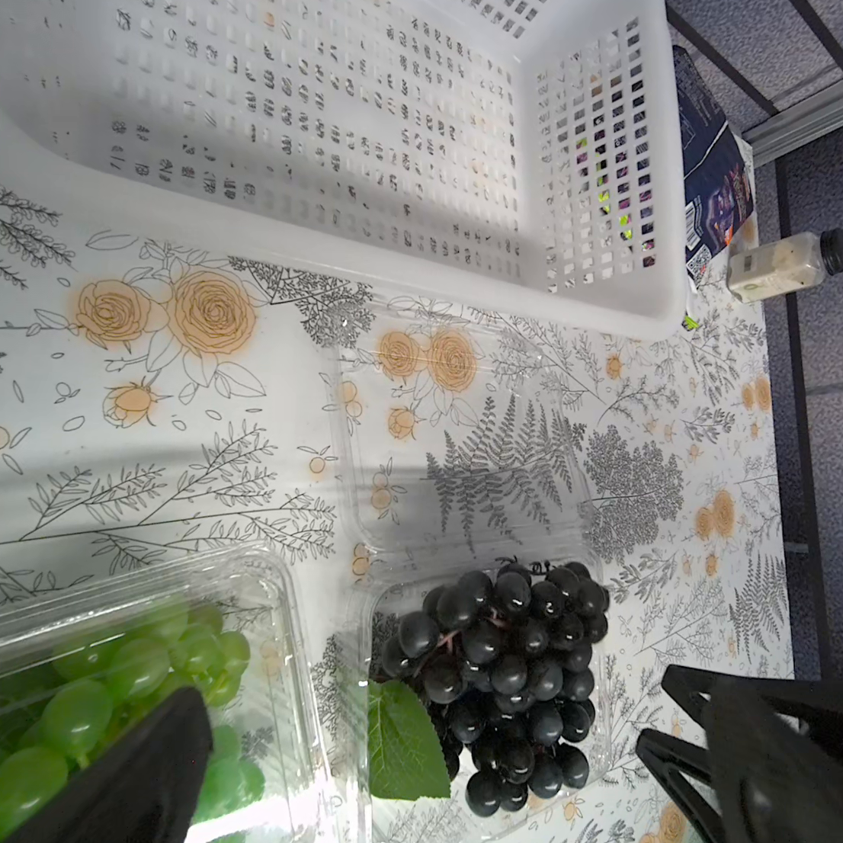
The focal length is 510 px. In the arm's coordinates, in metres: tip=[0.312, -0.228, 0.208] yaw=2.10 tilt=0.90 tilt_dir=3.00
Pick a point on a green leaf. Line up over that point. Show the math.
Green leaf: pixel (399, 758)
Going straight down, the gripper lands at: (205, 594)
Offset right in the image ≈ 0.072 m
Offset up in the image ≈ -0.065 m
Image right, in the arm's axes = (cos(yaw), sin(yaw)) = (cos(2.10), sin(2.10)) = (-0.505, 0.863)
Image up, in the arm's axes = (-sin(yaw), cos(yaw)) = (-0.863, -0.505)
Move = offset right × image right + offset up × image up = 0.072 × (-0.505, 0.863) + (-0.065) × (-0.863, -0.505) = (0.020, 0.095) m
Target = tip + move = (0.312, -0.228) + (0.020, 0.095) = (0.332, -0.133) m
Distance to move = √(0.020² + 0.095²) = 0.097 m
Lined up before moving (within 0.02 m)? 0.097 ≥ 0.02, so no
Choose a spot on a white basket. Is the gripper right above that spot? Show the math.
White basket: pixel (405, 123)
Going straight down, the gripper lands at: (205, 594)
Offset right in the image ≈ 0.094 m
Offset up in the image ≈ 0.265 m
Image right, in the arm's axes = (cos(yaw), sin(yaw)) = (cos(2.10), sin(2.10)) = (-0.505, 0.863)
Image up, in the arm's axes = (-sin(yaw), cos(yaw)) = (-0.863, -0.505)
Move = offset right × image right + offset up × image up = 0.094 × (-0.505, 0.863) + 0.265 × (-0.863, -0.505) = (-0.276, -0.053) m
Target = tip + move = (0.312, -0.228) + (-0.276, -0.053) = (0.036, -0.281) m
Distance to move = √((-0.276)² + (-0.053)²) = 0.281 m
Lined up (within 0.02 m)? 0.281 ≥ 0.02, so no
